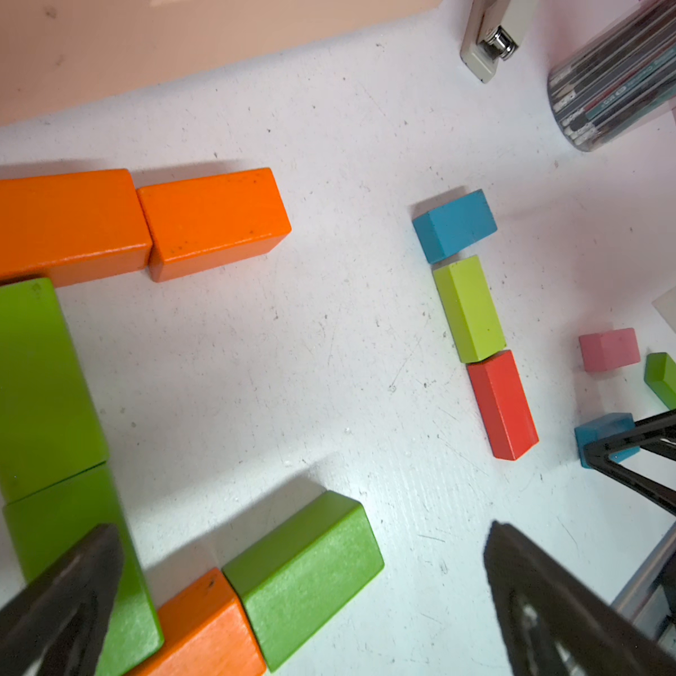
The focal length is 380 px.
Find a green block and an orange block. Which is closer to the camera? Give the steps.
Green block: pixel (303, 571), depth ~ 14.6 cm
Orange block: pixel (62, 228), depth ~ 12.6 cm
Comparison: 12.6 < 14.6
Closer to the camera: orange block
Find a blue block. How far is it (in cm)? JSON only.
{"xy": [457, 223], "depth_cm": 23.7}
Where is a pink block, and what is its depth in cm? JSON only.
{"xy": [610, 350], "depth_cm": 30.0}
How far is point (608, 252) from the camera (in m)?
0.348
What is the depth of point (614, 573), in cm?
28.4
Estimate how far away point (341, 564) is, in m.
0.154
